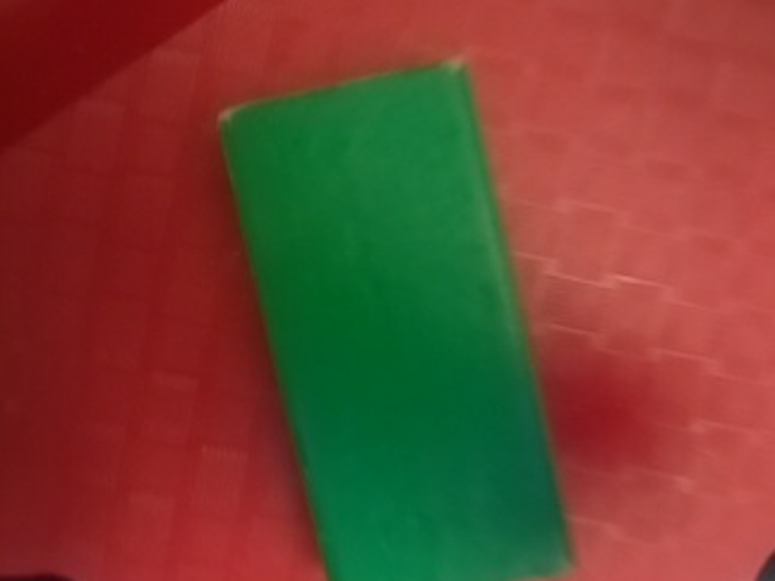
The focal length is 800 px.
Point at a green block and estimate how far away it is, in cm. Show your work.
Pixel: (397, 332)
Opposite edges: (277, 369), (520, 314)
Apparent span = sqrt((520 - 277)^2 + (369 - 314)^2) = 249 px
True span: about 2.8 cm
Depth = focal length * true span / apparent span = 800 * 2.8 / 249 = 9.0 cm
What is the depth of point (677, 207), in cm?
10.5
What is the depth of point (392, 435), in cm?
9.1
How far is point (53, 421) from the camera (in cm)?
10.3
